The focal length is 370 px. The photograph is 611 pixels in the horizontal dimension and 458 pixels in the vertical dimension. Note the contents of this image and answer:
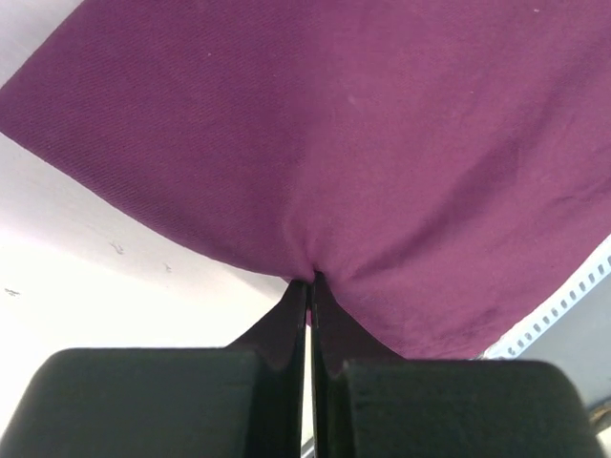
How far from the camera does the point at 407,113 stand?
14.6 centimetres

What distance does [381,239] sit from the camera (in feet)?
0.54

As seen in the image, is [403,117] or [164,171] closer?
[164,171]

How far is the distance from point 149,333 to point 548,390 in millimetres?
186

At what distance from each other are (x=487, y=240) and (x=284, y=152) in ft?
0.38

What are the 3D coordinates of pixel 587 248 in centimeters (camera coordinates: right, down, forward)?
(15.8, 1.0, 21.1)

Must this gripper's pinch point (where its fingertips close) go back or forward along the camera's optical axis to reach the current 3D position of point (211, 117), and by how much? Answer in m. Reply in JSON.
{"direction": "back", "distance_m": 0.032}

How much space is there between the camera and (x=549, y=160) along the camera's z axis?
17.9 centimetres

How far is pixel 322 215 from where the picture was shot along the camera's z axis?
0.500ft

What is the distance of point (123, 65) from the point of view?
0.10 metres

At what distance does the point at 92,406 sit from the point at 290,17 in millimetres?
115

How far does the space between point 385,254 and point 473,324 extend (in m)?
0.09

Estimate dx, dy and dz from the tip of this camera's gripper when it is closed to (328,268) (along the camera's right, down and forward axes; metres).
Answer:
(0.008, -0.005, 0.011)

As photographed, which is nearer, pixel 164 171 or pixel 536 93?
pixel 164 171

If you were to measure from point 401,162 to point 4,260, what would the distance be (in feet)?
0.53

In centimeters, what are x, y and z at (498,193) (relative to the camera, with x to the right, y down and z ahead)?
(8.9, -1.8, 17.7)

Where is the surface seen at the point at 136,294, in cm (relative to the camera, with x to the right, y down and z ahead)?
(-8.1, 2.9, 17.0)

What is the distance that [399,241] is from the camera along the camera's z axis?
0.555 ft

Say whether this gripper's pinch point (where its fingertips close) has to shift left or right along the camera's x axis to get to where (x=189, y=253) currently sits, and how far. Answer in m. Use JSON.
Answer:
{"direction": "left", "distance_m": 0.055}

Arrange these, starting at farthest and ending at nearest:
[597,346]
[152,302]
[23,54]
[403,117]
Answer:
1. [597,346]
2. [152,302]
3. [403,117]
4. [23,54]

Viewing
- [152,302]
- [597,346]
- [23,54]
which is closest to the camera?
[23,54]

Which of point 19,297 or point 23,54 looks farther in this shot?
point 19,297

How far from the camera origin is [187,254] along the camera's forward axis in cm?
17.0

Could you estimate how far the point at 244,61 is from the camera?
114 millimetres

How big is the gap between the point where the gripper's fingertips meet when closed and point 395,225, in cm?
4.8

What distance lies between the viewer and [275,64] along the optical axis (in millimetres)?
118

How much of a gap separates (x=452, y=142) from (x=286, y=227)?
0.08 meters
